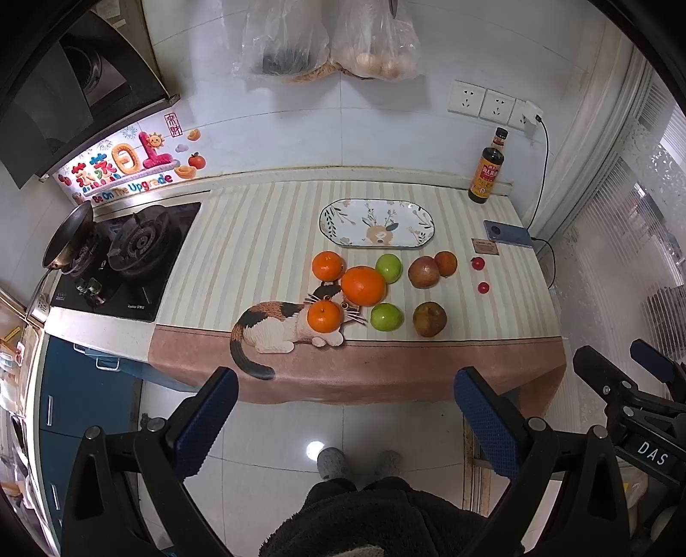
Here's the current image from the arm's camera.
**Question:** If a lid made to fit the patterned oval plate near (x=356, y=223) were put over the green apple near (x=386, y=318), would it be too small?
**Answer:** no

**Question:** If you kept only the pixel columns with index below width / 2, would the sauce bottle near (x=491, y=161) still be visible?
**Answer:** no

**Question:** Suppose a haze effect is added that grows stronger toward the bottom of the picture; which of the sauce bottle near (x=491, y=161) or the green apple looks hazier?
**Answer:** the green apple

**Question:** If someone behind the camera can't find the sauce bottle near (x=491, y=161), should I say check to the left or right of the green apple?
**Answer:** right

